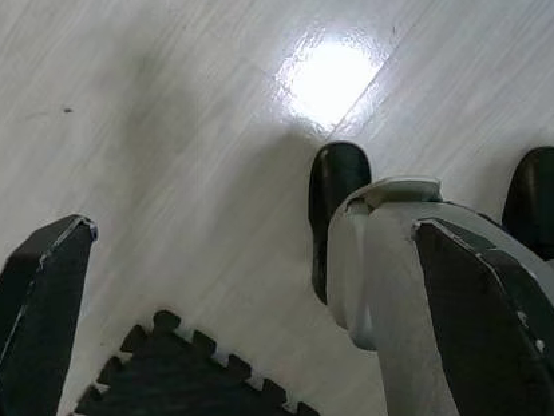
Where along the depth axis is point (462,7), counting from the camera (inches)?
23.6 in from the camera.
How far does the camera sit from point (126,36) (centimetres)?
Roughly 59.8 cm.
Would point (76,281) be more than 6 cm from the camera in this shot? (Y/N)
Y
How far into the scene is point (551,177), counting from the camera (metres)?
It's about 0.616 m away.
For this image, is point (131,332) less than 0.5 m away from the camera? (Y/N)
N
